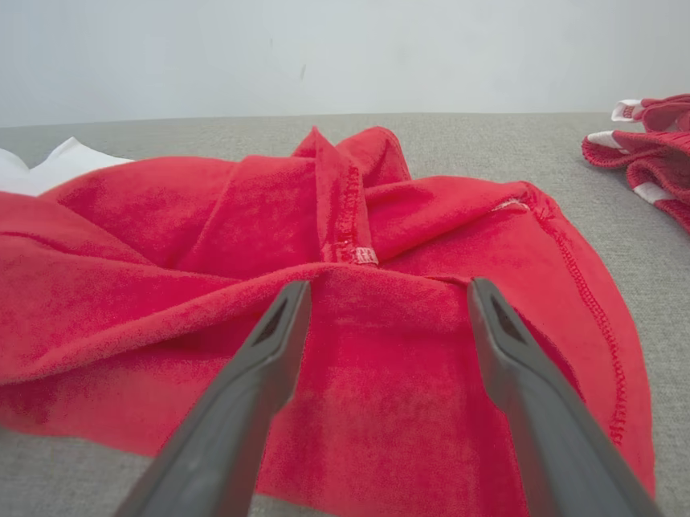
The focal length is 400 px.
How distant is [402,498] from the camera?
11.4 centimetres

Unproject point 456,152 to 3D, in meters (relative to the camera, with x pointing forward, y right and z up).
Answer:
(0.275, 0.079, 0.075)

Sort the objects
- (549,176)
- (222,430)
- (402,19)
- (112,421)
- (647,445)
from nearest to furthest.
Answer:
(222,430), (647,445), (112,421), (549,176), (402,19)

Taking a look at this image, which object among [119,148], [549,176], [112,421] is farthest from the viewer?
[119,148]

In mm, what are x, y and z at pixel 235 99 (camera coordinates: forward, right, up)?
(563, -144, 213)

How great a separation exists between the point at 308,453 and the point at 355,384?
0.087 ft

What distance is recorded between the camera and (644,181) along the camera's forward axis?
8.44 inches

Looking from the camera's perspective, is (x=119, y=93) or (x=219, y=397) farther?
(x=119, y=93)

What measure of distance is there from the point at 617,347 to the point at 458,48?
460 millimetres

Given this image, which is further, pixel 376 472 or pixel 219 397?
pixel 376 472

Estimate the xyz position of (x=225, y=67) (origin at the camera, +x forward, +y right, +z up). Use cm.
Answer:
(54.2, -15.1, 24.4)

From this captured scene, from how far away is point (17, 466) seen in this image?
5.42 inches

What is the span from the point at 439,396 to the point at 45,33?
26.46 inches

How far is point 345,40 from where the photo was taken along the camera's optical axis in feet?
1.647

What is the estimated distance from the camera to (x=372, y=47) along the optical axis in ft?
1.647

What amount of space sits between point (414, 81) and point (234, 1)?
23.2cm

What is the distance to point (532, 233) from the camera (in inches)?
7.44

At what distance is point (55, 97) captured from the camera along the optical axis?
59.4 centimetres

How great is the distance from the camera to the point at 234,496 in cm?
6.5

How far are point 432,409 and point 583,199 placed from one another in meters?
0.167

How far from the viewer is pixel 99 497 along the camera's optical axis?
0.417 ft

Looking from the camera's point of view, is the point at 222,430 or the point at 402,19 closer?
the point at 222,430
